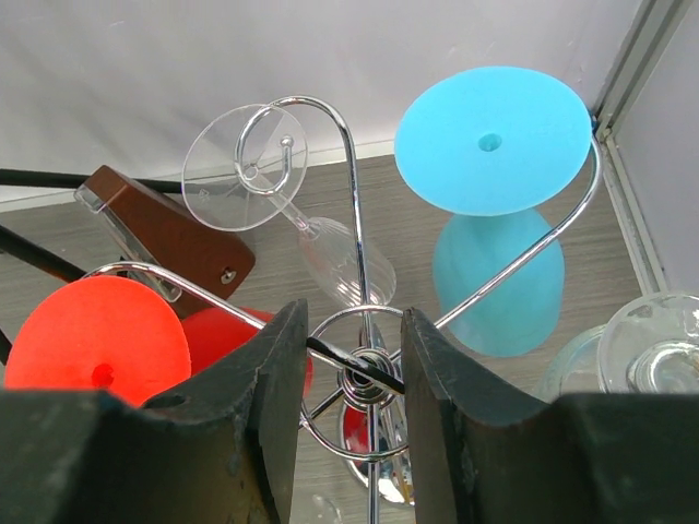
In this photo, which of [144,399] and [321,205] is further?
[321,205]

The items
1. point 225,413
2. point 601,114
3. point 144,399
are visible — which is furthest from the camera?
point 601,114

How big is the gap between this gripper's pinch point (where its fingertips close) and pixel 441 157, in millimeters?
79

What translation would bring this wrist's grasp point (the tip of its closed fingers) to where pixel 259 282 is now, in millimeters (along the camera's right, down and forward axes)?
(-107, 7, 411)

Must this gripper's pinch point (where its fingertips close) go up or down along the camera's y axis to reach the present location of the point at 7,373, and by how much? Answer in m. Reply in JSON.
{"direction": "down", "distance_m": 0.025}

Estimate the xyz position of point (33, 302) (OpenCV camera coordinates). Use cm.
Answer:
(-39.5, 5.1, 59.8)

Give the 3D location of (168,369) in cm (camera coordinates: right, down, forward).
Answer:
(-6.6, 4.0, 17.5)

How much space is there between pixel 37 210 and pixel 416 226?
1.709 feet

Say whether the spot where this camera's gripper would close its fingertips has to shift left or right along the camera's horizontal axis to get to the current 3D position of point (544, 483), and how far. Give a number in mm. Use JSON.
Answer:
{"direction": "right", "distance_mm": 17}

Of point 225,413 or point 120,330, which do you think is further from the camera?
point 120,330

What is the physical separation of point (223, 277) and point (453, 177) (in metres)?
0.395

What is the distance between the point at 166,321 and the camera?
177 mm

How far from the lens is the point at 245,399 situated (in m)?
0.077

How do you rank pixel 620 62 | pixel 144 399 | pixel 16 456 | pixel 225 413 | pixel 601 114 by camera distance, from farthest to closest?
pixel 601 114
pixel 620 62
pixel 144 399
pixel 225 413
pixel 16 456

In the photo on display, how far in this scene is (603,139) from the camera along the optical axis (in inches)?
22.89

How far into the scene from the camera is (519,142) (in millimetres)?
181

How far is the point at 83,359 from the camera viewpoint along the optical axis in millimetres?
179

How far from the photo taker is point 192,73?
1.663ft

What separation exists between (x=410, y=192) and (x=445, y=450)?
1.704 ft

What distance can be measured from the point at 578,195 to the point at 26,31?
1.952ft

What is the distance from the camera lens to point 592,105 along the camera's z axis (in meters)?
0.591

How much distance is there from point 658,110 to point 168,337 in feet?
1.786

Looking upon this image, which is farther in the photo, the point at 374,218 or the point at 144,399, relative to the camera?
the point at 374,218

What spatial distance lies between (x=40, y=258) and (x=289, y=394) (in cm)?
43.4

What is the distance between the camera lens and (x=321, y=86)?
1.762 ft

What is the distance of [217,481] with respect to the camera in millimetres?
60

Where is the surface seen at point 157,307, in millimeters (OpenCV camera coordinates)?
(-71, 17, 178)
